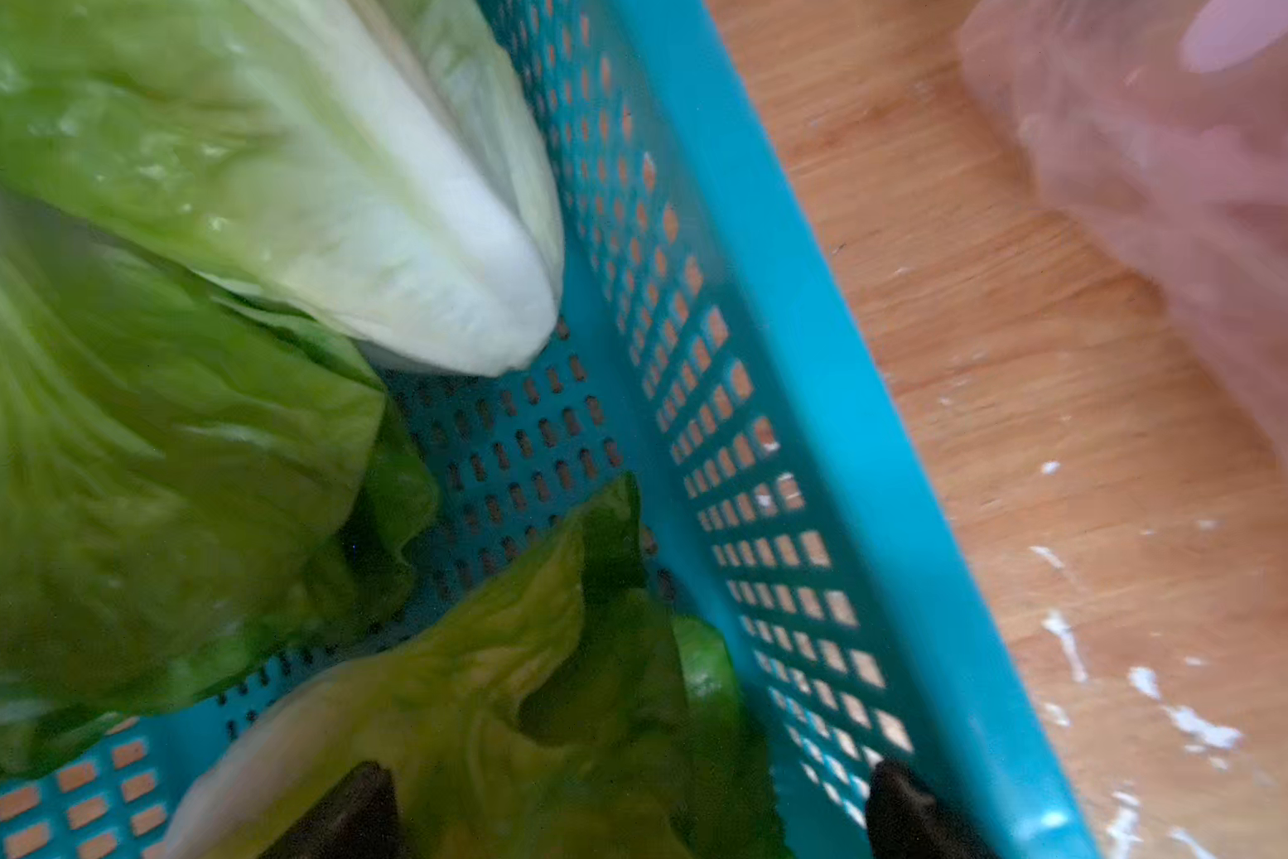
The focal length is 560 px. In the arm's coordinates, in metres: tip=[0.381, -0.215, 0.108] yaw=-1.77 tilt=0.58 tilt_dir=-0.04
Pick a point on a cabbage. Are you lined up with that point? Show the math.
Cabbage: at (244, 127)
Going straight down, the gripper lands at: (654, 665)
Error right in the picture ~ -0.066 m
Error up in the picture ~ 0.108 m
Picture right, in the arm's axes = (cos(yaw), sin(yaw)) = (cos(-1.77), sin(-1.77)) = (-0.198, -0.980)
Picture up, in the arm's axes = (-sin(yaw), cos(yaw)) = (0.980, -0.198)
Move = error right * picture right + error up * picture up = -0.066 * (-0.198, -0.980) + 0.108 * (0.980, -0.198) = (0.119, 0.043) m
Goal = tip + move = (0.381, -0.215) + (0.119, 0.043) = (0.500, -0.172) m
Distance to move = sqrt(0.119**2 + 0.043**2) = 0.127 m
Lined up (within 0.02 m)? 0.127 >= 0.02, so no
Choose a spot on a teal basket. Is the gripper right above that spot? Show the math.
Teal basket: at (702, 376)
Going straight down, the gripper lands at: (654, 665)
Error right in the picture ~ 0.016 m
Error up in the picture ~ 0.073 m
Picture right, in the arm's axes = (cos(yaw), sin(yaw)) = (cos(-1.77), sin(-1.77)) = (-0.198, -0.980)
Picture up, in the arm's axes = (-sin(yaw), cos(yaw)) = (0.980, -0.198)
Move = error right * picture right + error up * picture up = 0.016 * (-0.198, -0.980) + 0.073 * (0.980, -0.198) = (0.068, -0.030) m
Goal = tip + move = (0.381, -0.215) + (0.068, -0.030) = (0.449, -0.245) m
Distance to move = sqrt(0.068**2 + (-0.030)**2) = 0.074 m
Lined up (within 0.02 m)? 0.074 >= 0.02, so no
